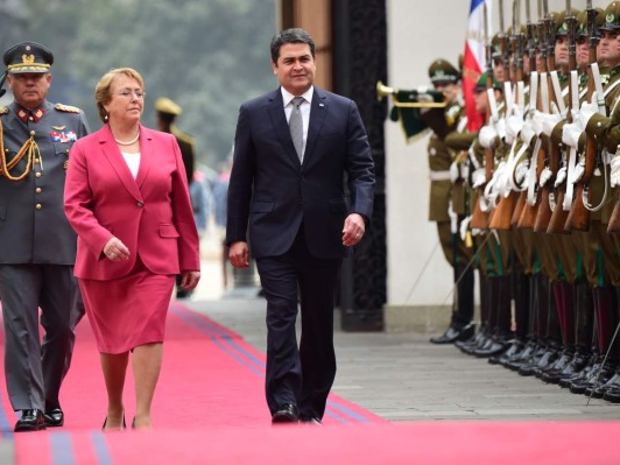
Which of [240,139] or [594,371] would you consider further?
[594,371]

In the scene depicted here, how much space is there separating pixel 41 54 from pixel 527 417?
3117 millimetres

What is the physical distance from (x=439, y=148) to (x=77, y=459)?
16928 millimetres

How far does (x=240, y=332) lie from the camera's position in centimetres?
3303

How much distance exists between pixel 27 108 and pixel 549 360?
18.3ft

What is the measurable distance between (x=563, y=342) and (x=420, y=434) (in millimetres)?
9829

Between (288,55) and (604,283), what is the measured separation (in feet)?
13.6

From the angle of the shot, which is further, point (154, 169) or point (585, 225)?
point (585, 225)

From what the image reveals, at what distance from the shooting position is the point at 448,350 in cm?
2845

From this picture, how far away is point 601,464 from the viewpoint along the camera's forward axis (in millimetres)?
11930

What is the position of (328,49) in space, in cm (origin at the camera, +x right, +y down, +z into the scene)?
(17, -172, 3512)

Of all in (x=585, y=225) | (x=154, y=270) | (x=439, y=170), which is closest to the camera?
(x=154, y=270)

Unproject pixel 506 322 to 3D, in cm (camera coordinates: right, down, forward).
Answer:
(139, 64, 2645)

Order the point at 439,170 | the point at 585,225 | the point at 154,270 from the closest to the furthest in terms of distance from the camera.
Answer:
the point at 154,270 → the point at 585,225 → the point at 439,170

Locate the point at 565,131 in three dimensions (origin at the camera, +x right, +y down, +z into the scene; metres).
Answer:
(1.44, -0.57, 21.00)

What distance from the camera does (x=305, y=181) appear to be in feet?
58.1

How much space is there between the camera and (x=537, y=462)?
12.1 metres

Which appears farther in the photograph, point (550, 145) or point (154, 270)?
point (550, 145)

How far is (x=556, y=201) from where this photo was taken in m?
21.7

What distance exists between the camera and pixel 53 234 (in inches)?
749

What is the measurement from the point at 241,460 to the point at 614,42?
8.41m

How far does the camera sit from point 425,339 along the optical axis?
100ft

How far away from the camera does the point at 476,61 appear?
90.9ft
